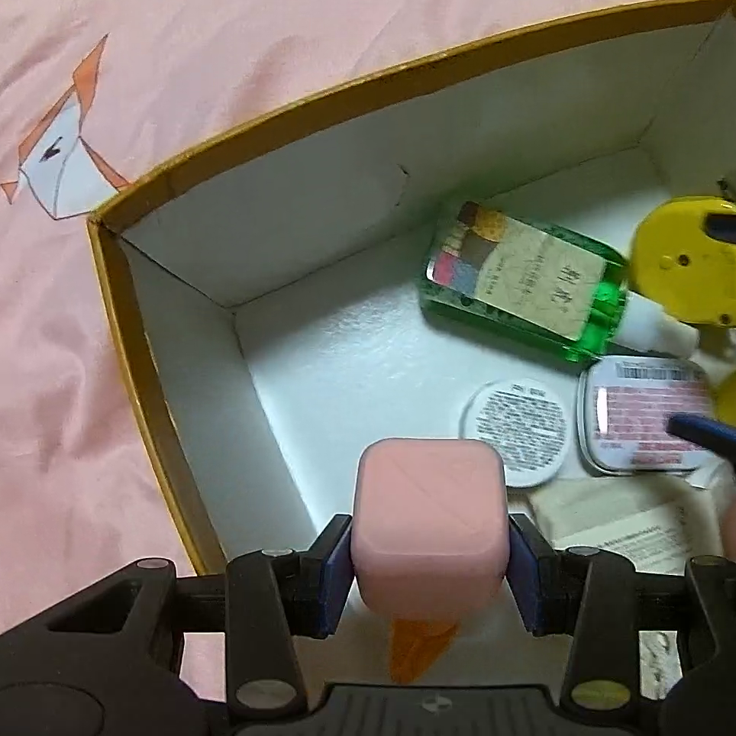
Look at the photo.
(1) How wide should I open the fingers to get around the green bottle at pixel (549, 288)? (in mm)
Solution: 48 mm
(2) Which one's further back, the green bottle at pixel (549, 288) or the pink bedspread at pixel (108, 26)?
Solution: the pink bedspread
